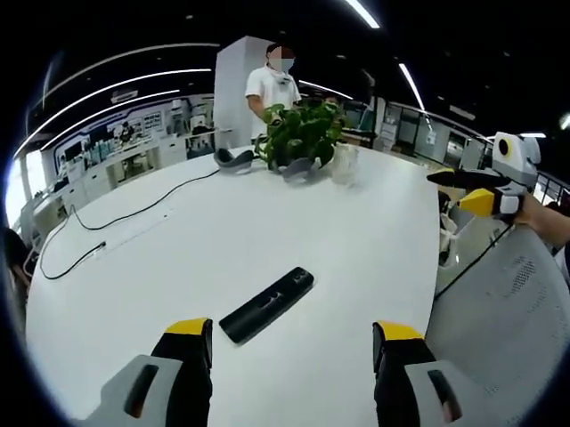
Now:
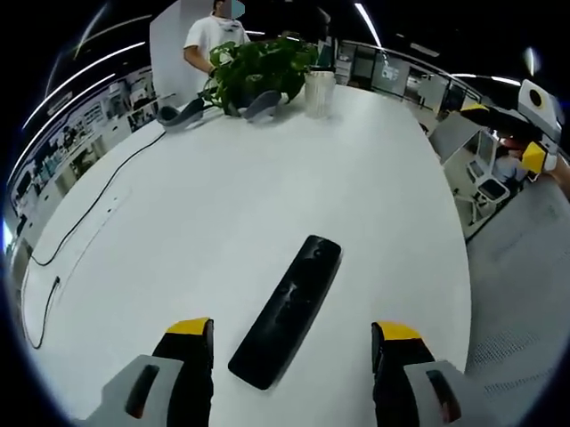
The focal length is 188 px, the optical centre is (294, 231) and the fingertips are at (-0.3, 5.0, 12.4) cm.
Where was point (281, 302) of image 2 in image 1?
[269, 300]
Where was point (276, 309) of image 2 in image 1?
[263, 302]
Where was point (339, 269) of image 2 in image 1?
[310, 292]
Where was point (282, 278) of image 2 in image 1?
[269, 287]
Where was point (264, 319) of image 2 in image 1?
[250, 306]
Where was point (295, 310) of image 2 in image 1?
[271, 306]
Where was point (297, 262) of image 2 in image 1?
[282, 280]
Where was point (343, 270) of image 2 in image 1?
[312, 293]
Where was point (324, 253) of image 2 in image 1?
[302, 278]
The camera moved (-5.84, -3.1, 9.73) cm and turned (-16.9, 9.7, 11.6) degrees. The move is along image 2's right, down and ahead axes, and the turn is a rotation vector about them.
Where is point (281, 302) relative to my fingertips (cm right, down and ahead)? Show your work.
In image 1: (269, 300)
Lens distortion: small
Without the rotation = (269, 300) rotated by (16.9, -9.7, -11.6) degrees = (247, 250)
Shift in y = 250 - 302 = -52 px
Pixels from centre = 250 - 231 = 19 px
Depth = (focal length * move down - pixels from centre * move ahead) / shift = (188 * (-3.1) - 19 * 9.73) / (-52) = (-582.8 - 184.87) / (-52) = -767.67 / (-52) = 14.8 cm
Right of the camera ≈ -1.1 cm
Down from the camera ≈ 5.9 cm
From the fingertips = (right, down, depth) - fingertips = (-1.1, 5.9, 14.8) - (-0.3, 5.0, 12.4) = (-0.8, 0.9, 2.4) cm
Would the fingertips close on that exact spot? no
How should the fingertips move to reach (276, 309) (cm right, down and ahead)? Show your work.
In image 1: (263, 302)
Lens distortion: small
Without the rotation = (263, 302) rotated by (16.9, -9.7, -11.6) degrees = (242, 253)
Shift in y = 253 - 309 = -56 px
Pixels from centre = 253 - 231 = 22 px
Depth = (focal length * move down - pixels from centre * move ahead) / shift = (188 * (-3.1) - 22 * 9.73) / (-56) = (-582.8 - 214.06) / (-56) = -796.86 / (-56) = 14.2 cm
Right of the camera ≈ -1.4 cm
Down from the camera ≈ 6.2 cm
From the fingertips = (right, down, depth) - fingertips = (-1.4, 6.2, 14.2) - (-0.3, 5.0, 12.4) = (-1.1, 1.2, 1.8) cm
Would the fingertips close on that exact spot? no
